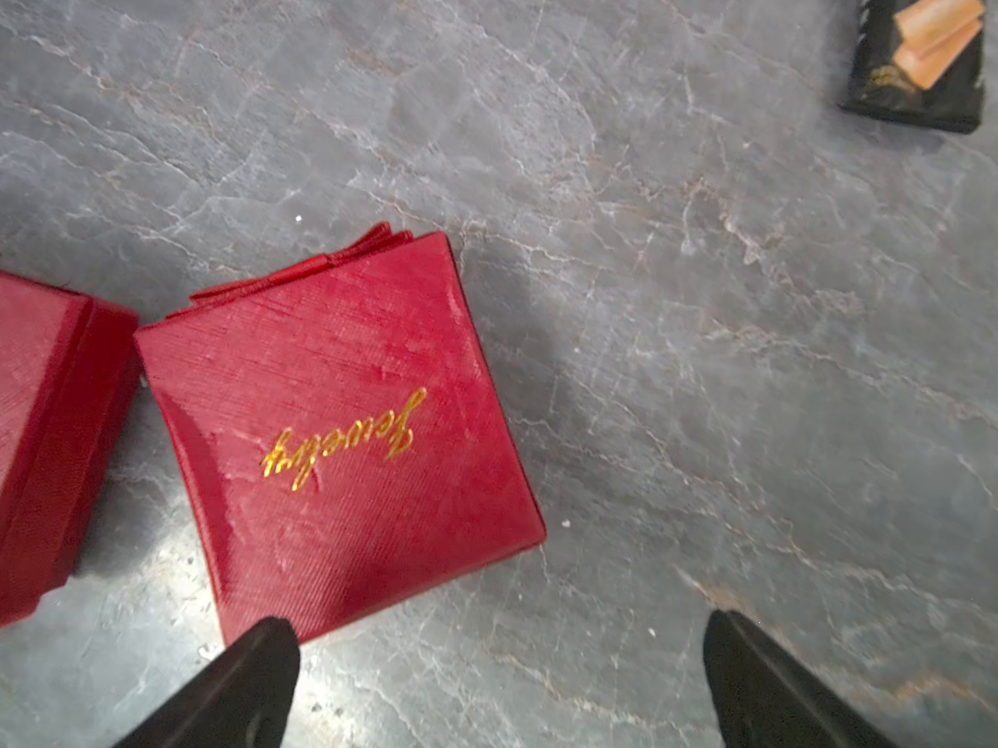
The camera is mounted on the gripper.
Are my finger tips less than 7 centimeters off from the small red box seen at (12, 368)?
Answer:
no
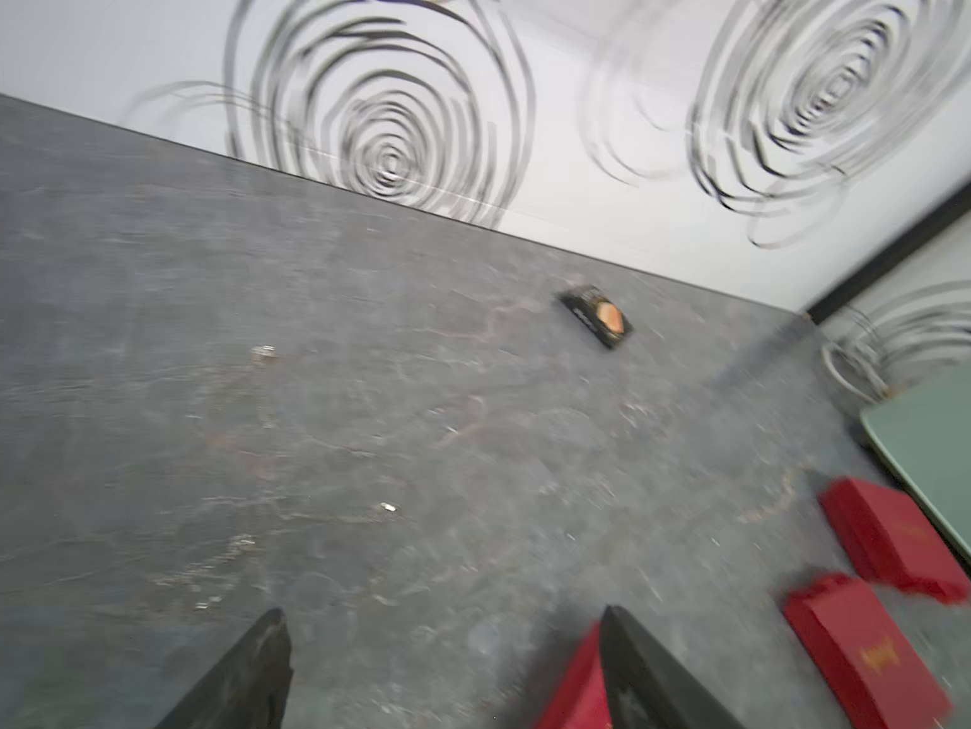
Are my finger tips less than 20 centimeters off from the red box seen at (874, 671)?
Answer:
no
